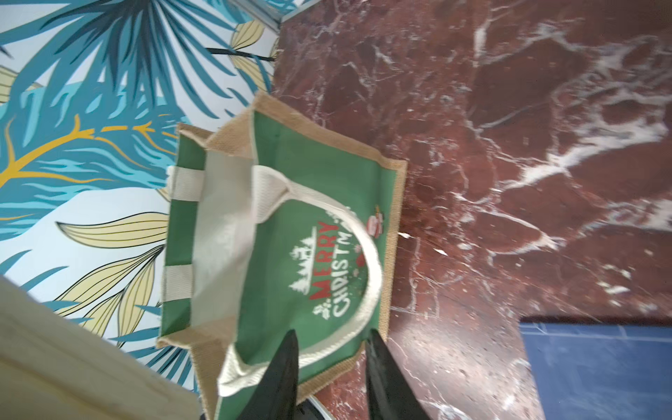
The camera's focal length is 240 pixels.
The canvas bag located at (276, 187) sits 0.176 meters from the camera.
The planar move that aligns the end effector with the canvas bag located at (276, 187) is 0.041 meters to the left and 0.021 meters up.
